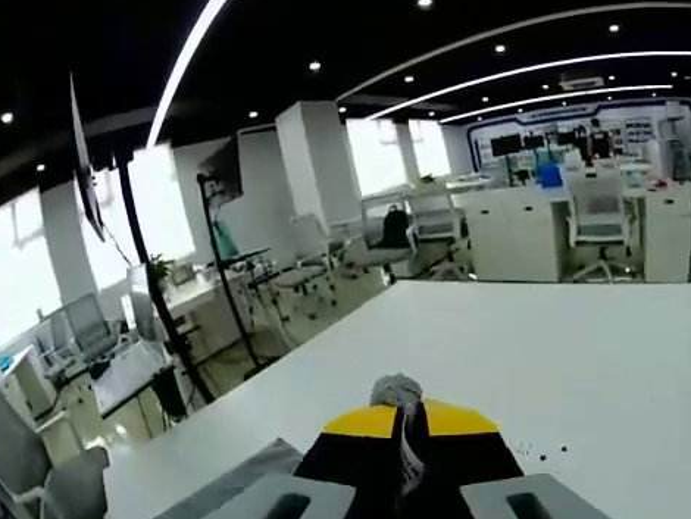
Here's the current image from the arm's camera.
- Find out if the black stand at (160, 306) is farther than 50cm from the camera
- Yes.
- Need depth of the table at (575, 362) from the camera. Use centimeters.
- 44.2cm.
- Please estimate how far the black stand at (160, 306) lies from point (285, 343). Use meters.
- 1.930m.
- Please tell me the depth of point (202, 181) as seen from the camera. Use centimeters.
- 180.4cm.
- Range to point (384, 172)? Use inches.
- 225.3in.
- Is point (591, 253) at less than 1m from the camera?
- No.
